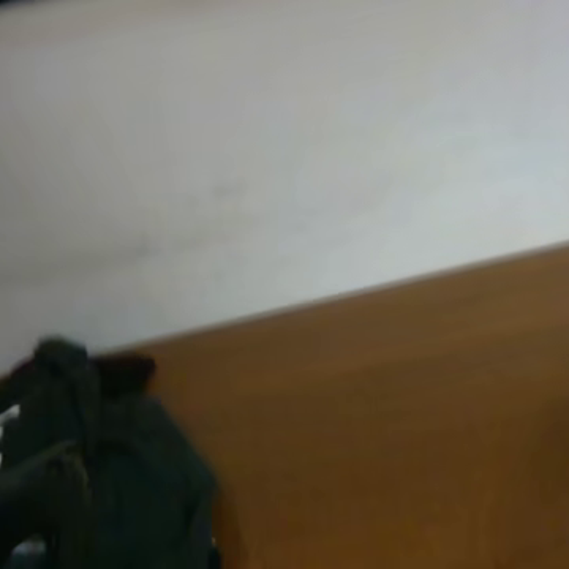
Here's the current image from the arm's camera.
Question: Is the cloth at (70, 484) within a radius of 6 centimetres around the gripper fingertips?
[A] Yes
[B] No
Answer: [A] Yes

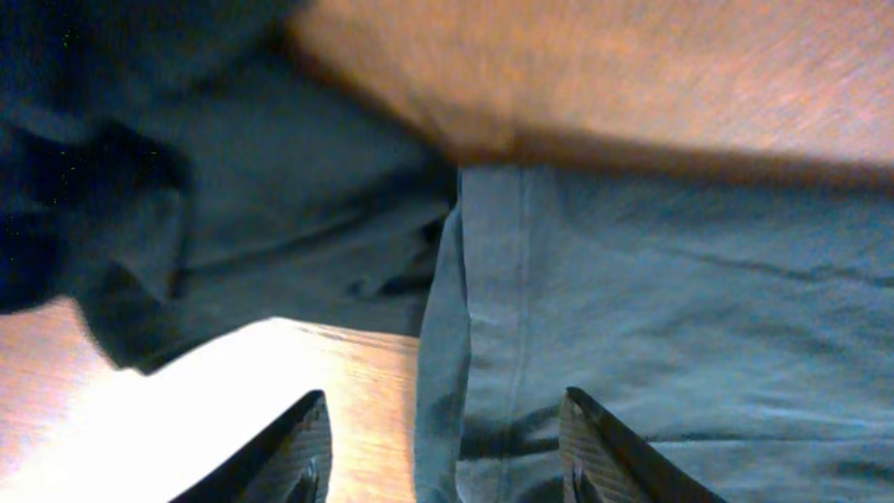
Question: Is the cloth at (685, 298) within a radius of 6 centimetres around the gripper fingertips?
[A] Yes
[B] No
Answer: [B] No

